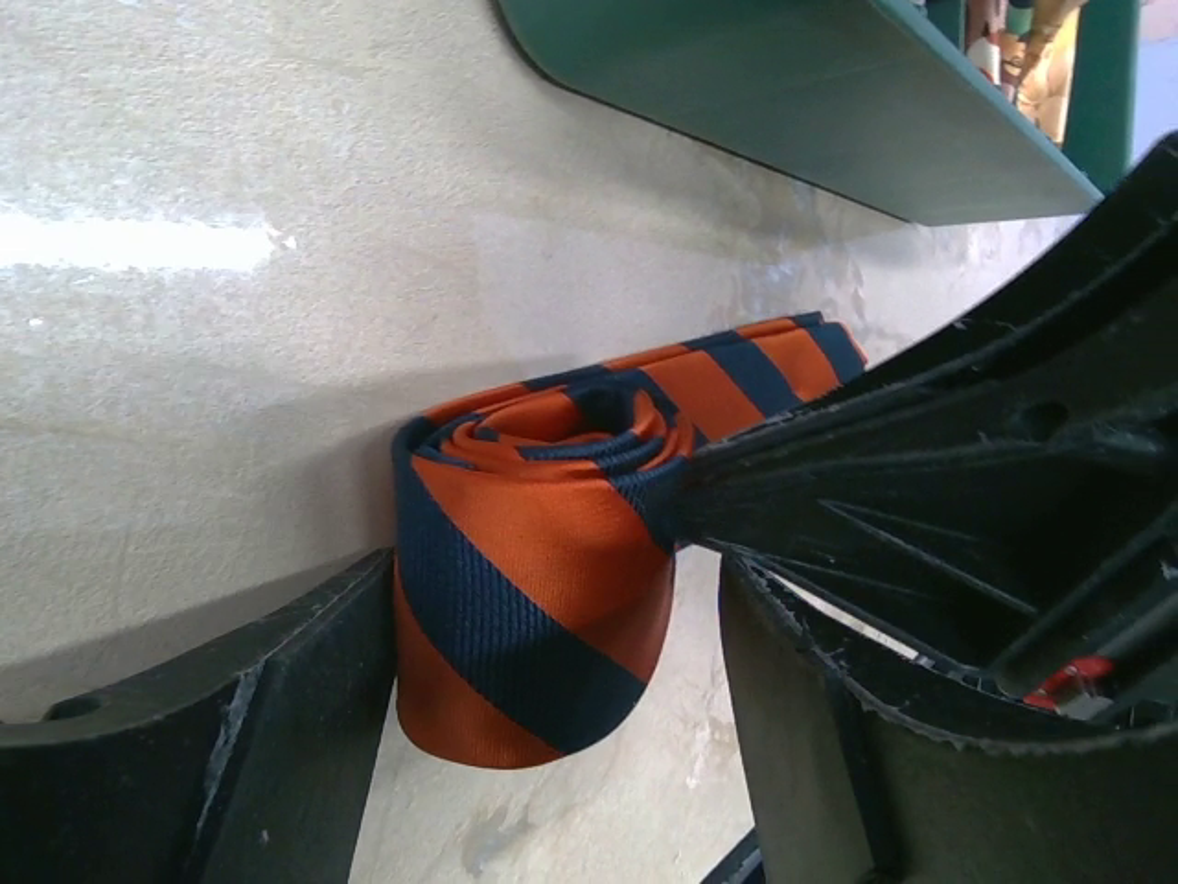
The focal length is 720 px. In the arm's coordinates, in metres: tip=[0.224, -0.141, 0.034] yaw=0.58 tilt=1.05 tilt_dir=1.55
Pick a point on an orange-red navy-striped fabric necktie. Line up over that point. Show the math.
Orange-red navy-striped fabric necktie: at (538, 483)
Going straight down, the gripper lands at: (561, 566)
Error right in the picture: about -0.022 m
Error up in the picture: about 0.020 m
Picture right, in the arm's axes = (cos(yaw), sin(yaw)) = (cos(0.58), sin(0.58)) = (0.836, 0.548)
Picture up, in the arm's axes = (-sin(yaw), cos(yaw)) = (-0.548, 0.836)
Move = error right * picture right + error up * picture up = -0.022 * (0.836, 0.548) + 0.020 * (-0.548, 0.836) = (-0.029, 0.005) m
Goal = tip + move = (0.224, -0.141) + (-0.029, 0.005) = (0.195, -0.136) m
Distance to move = sqrt((-0.029)^2 + 0.005^2) = 0.029 m
Lined up to begin with (within 0.02 m)? 0.029 >= 0.02, so no
